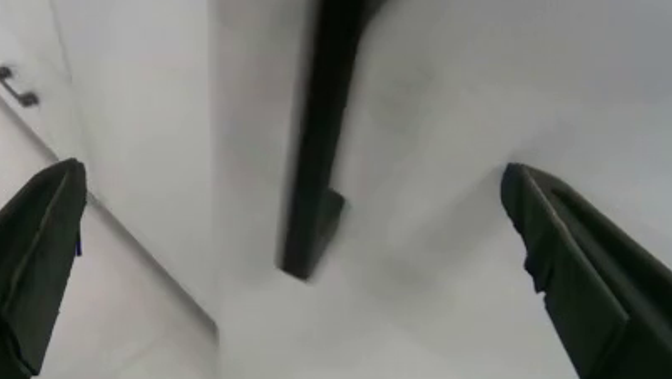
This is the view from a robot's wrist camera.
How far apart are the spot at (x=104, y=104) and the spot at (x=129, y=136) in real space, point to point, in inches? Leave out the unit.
2
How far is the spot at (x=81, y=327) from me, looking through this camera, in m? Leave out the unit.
0.73
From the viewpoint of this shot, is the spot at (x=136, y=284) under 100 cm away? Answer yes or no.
yes
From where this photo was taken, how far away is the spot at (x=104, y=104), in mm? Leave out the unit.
530
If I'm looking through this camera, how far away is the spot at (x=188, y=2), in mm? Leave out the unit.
353
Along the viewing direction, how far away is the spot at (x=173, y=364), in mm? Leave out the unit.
719
